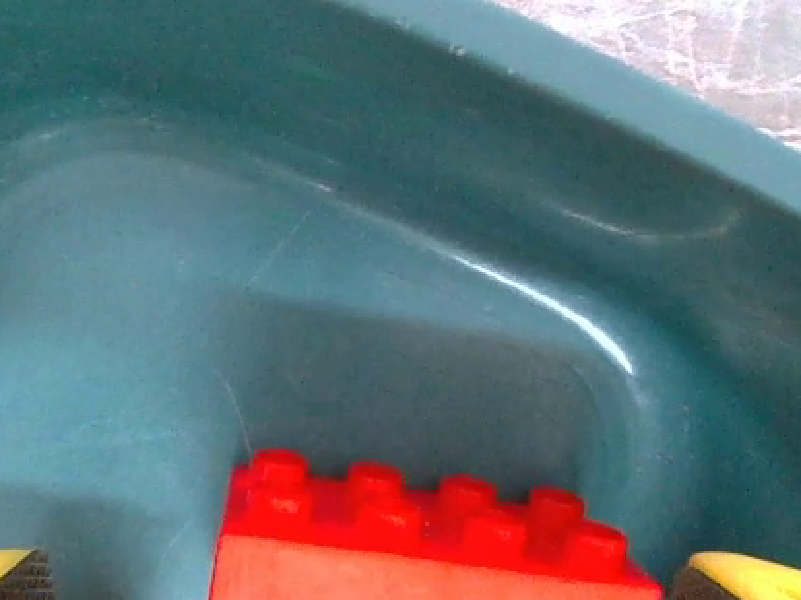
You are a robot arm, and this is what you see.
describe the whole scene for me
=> A red toy building block with round studs on top is at the bottom of the view, over a teal plastic tray or bin with rounded corners. Yellow-and-dark gripper fingertips show at the lower left and lower right, on either side of the block. A scratched, pale grey surface is visible beyond the rim at the top right.
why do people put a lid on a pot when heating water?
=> It keeps heat and steam in, so the water boils sooner.
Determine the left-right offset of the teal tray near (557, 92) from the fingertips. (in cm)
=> Right by 1.7 cm.
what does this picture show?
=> A close view of a red studded toy block between two yellow-and-dark gripper fingertips, over a teal plastic tray.
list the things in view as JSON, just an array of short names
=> ["red studded toy block", "teal plastic tray", "left gripper fingertip", "right gripper fingertip", "scratched pale grey surface"]
